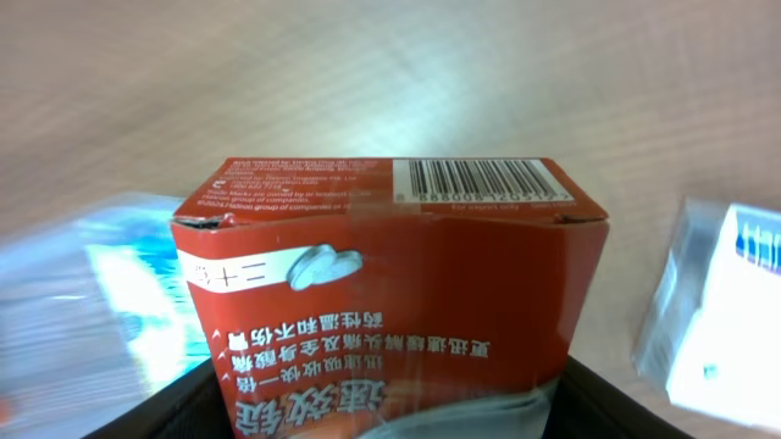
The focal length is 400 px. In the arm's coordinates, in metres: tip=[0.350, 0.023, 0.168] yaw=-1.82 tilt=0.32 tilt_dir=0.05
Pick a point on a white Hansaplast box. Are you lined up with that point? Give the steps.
White Hansaplast box: at (709, 346)
Where the gripper would land: (386, 362)
Error right in the image ≈ 0.170 m
Error up in the image ≈ -0.053 m, ignoring height (the point only appears above the landing spot because of the viewpoint)
Image right, in the arm's axes = (cos(yaw), sin(yaw)) = (cos(-1.82), sin(-1.82)) = (-0.247, -0.969)
Image up, in the arm's axes = (-sin(yaw), cos(yaw)) = (0.969, -0.247)
Move = error right × image right + error up × image up = 0.170 × (-0.247, -0.969) + (-0.053) × (0.969, -0.247) = (-0.093, -0.152) m
Goal = tip + move = (0.350, 0.023) + (-0.093, -0.152) = (0.257, -0.129) m
Length of the move = √((-0.093)² + (-0.152)²) = 0.178 m
Lined up (within 0.02 m)? 0.178 ≥ 0.02, so no
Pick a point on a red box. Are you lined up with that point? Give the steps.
Red box: at (388, 273)
Where the gripper would land: (386, 362)
Error right in the image ≈ 0.004 m
Error up in the image ≈ 0.030 m
Image right, in the arm's axes = (cos(yaw), sin(yaw)) = (cos(-1.82), sin(-1.82)) = (-0.247, -0.969)
Image up, in the arm's axes = (-sin(yaw), cos(yaw)) = (0.969, -0.247)
Move = error right × image right + error up × image up = 0.004 × (-0.247, -0.969) + 0.030 × (0.969, -0.247) = (0.028, -0.011) m
Goal = tip + move = (0.350, 0.023) + (0.028, -0.011) = (0.378, 0.012) m
Length of the move = √(0.028² + (-0.011)²) = 0.030 m
Lined up (within 0.02 m)? 0.030 ≥ 0.02, so no
